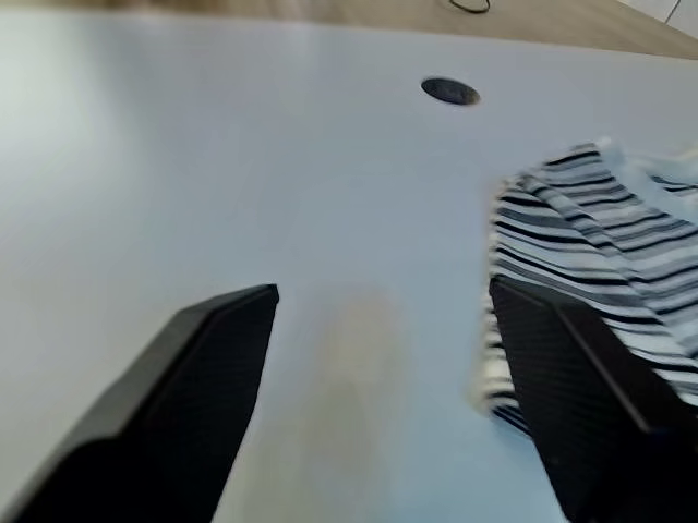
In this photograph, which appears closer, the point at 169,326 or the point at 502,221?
the point at 169,326

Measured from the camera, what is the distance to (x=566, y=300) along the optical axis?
7.1cm

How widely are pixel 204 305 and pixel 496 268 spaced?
143 millimetres

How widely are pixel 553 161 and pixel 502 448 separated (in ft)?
0.633

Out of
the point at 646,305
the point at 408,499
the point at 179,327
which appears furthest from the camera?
the point at 646,305

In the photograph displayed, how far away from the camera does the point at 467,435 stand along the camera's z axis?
0.119 meters

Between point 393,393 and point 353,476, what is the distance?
3.1 cm

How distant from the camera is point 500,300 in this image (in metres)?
0.092

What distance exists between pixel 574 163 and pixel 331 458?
0.231 metres

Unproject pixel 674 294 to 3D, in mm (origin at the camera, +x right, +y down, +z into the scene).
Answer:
(157, 8, 166)

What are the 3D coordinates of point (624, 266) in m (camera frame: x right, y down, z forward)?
(0.138, -0.006, 0.175)

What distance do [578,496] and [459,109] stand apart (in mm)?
281

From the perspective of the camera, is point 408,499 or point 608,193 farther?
point 608,193

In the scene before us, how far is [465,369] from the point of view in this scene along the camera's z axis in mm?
136

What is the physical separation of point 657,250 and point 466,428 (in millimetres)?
157

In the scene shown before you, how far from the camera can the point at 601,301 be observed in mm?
163

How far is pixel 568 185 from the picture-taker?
8.28 inches

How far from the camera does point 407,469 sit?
0.111m

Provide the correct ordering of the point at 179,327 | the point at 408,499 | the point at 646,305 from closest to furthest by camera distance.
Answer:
the point at 179,327
the point at 408,499
the point at 646,305

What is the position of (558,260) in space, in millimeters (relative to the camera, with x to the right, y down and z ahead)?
(104, -9, 176)

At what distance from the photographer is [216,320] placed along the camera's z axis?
0.222ft

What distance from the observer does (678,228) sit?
194mm

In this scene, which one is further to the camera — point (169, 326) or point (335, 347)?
point (335, 347)
